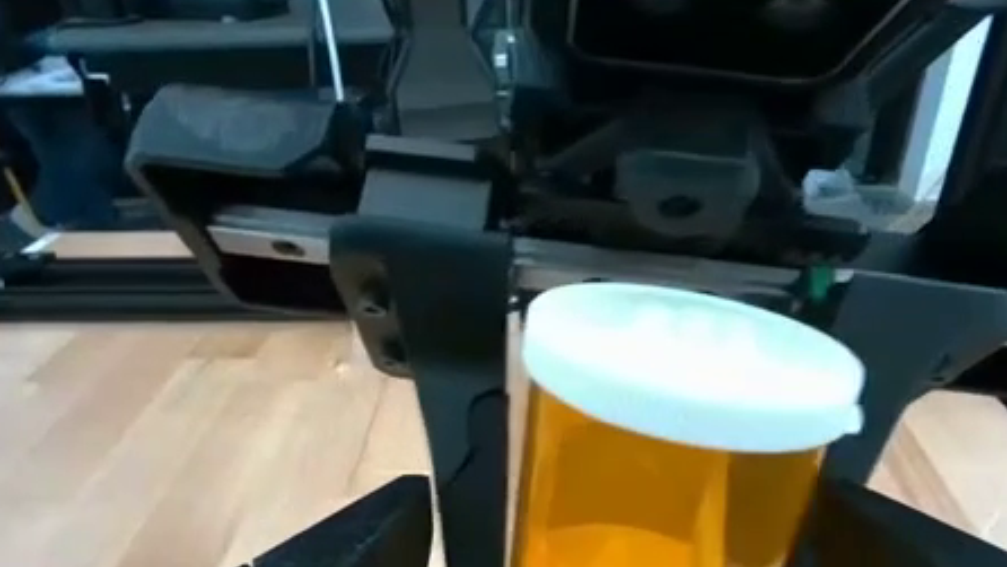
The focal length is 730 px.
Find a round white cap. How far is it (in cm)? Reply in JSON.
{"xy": [680, 364], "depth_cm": 9.1}
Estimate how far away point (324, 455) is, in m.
0.397
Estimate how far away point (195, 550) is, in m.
0.338
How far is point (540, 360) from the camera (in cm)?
9.4
